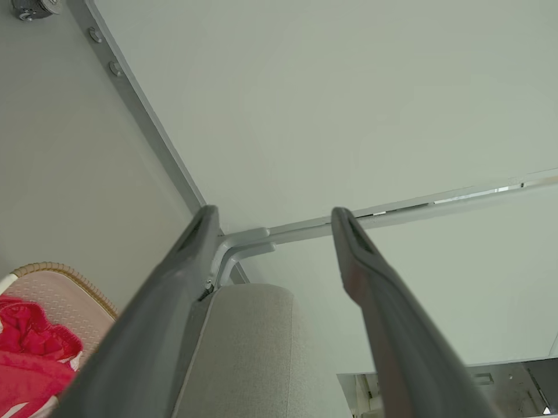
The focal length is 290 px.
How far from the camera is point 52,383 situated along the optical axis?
14.40 inches

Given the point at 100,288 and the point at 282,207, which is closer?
the point at 100,288

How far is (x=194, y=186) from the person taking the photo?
2.823 feet

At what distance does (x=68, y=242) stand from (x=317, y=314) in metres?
0.950

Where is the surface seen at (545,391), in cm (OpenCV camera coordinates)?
(349.3, 239.3, 369.3)

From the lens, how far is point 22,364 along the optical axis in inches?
13.17

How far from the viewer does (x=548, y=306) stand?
1069 millimetres

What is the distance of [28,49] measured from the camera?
502 millimetres

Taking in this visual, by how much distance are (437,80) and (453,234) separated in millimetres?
487

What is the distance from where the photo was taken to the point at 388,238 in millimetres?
927

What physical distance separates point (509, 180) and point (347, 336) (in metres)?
0.873

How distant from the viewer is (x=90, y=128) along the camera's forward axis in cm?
61.5

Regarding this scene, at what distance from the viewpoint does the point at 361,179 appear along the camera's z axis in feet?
2.650

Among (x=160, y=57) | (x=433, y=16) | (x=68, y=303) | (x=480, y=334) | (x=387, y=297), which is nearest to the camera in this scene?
(x=387, y=297)

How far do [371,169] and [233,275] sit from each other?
1.950 ft

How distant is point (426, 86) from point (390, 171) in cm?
22.8

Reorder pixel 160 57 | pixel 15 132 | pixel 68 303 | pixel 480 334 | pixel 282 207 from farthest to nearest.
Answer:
pixel 480 334
pixel 282 207
pixel 160 57
pixel 15 132
pixel 68 303

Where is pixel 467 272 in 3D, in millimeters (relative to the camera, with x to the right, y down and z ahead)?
(641, 217, 991)

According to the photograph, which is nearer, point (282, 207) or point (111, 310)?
point (111, 310)

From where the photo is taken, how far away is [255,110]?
709 millimetres

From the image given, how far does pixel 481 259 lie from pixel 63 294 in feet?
3.685

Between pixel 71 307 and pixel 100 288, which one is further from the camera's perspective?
pixel 100 288

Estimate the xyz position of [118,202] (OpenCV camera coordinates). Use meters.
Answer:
(-0.378, -0.016, 0.652)
